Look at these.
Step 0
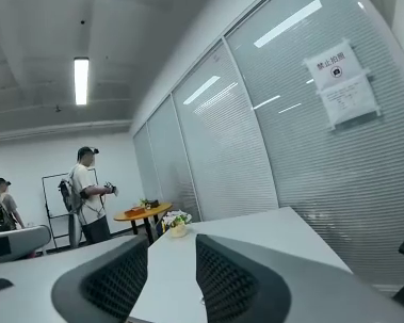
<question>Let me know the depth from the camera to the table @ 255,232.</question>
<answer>I'd estimate 0.95 metres.</answer>
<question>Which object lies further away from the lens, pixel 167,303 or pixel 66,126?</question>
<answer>The farther one is pixel 66,126.</answer>
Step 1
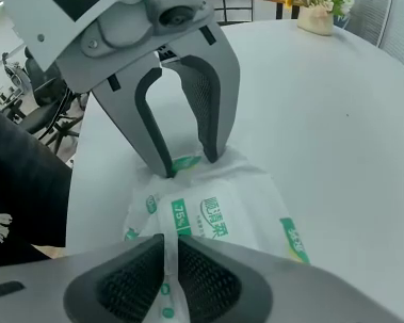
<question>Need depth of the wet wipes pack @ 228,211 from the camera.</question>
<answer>That's 0.12 metres.</answer>
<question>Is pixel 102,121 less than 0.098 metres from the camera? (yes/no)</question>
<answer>no</answer>
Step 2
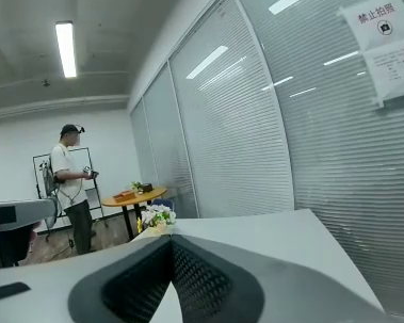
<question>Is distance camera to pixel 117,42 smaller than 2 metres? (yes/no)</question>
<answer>no</answer>
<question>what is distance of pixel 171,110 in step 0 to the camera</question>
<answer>It's roughly 2.42 metres from the lens.</answer>
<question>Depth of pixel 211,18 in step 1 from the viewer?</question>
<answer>About 0.09 metres from the camera.</answer>
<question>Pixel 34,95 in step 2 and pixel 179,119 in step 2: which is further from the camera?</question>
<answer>It's pixel 34,95 in step 2.</answer>
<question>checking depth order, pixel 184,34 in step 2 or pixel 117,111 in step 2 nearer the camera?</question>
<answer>Closer: pixel 184,34 in step 2</answer>
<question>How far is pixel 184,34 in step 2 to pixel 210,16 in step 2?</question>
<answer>My estimate is 0.39 metres.</answer>
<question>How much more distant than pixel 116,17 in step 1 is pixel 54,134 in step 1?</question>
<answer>The gap is 1.17 metres.</answer>
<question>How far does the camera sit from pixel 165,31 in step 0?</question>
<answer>Maybe 2.10 metres.</answer>
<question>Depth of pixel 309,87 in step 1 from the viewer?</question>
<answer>That's 0.25 metres.</answer>
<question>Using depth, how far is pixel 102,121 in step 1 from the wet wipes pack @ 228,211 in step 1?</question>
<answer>My estimate is 0.25 metres.</answer>
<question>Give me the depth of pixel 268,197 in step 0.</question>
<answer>Approximately 1.42 metres.</answer>
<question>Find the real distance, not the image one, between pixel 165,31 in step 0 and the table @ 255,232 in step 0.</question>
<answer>Straight line: 2.87 metres.</answer>
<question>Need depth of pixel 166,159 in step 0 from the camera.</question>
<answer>Roughly 2.81 metres from the viewpoint.</answer>
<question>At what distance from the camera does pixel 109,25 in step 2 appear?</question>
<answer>Roughly 2.11 metres from the viewpoint.</answer>
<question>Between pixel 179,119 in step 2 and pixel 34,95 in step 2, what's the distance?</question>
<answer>I'd say 3.80 metres.</answer>
